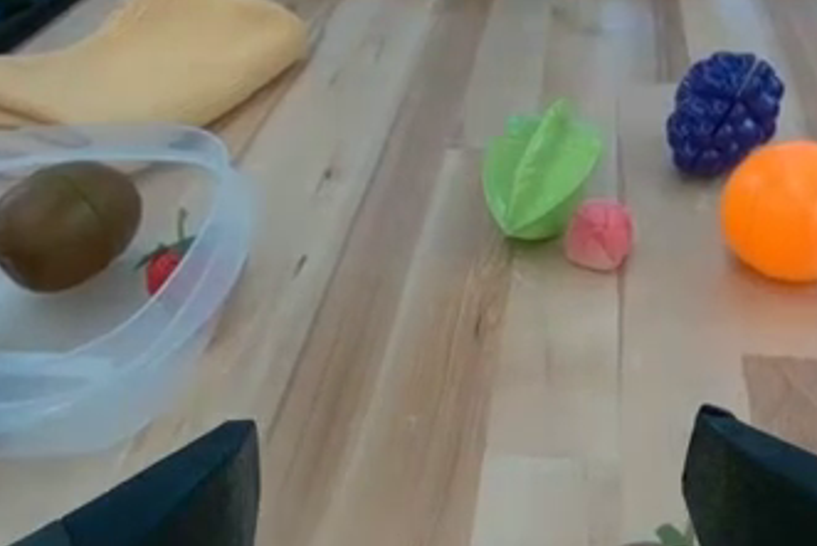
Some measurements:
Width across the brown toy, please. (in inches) 2.5
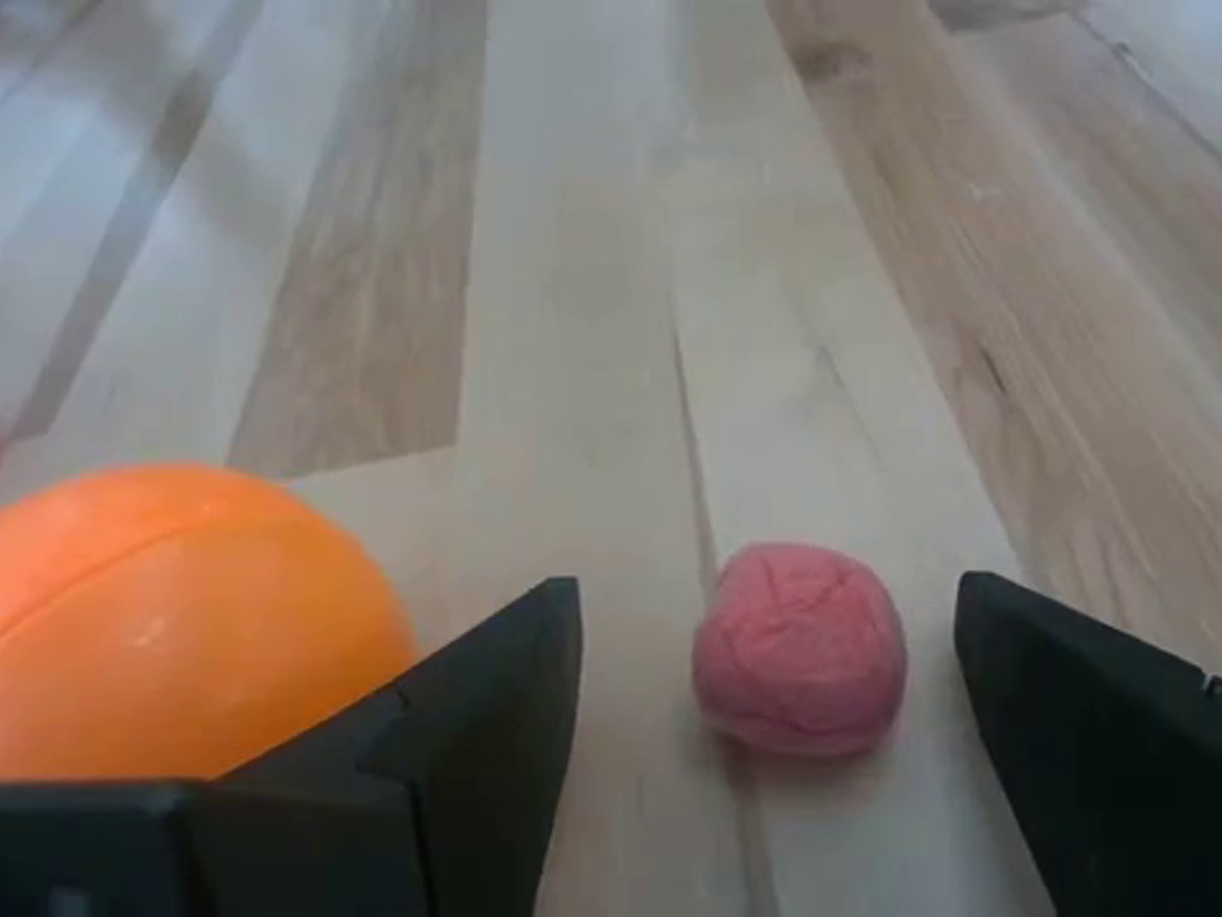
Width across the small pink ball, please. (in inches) 1.0
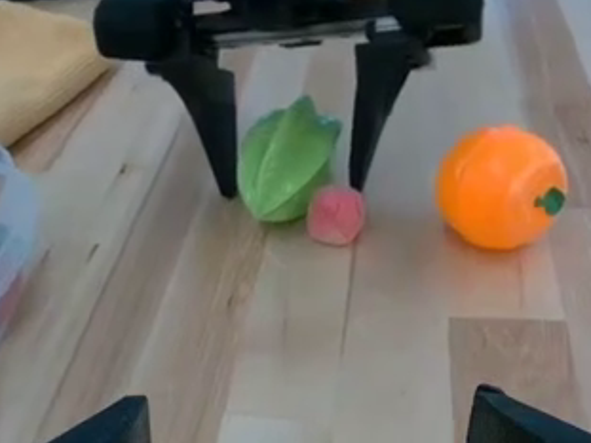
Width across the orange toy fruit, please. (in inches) 2.2
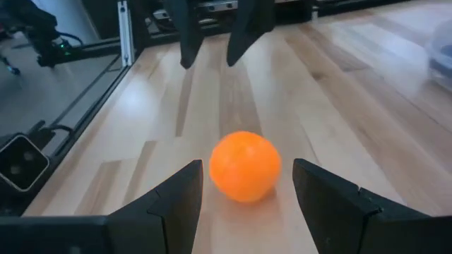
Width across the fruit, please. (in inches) 2.0
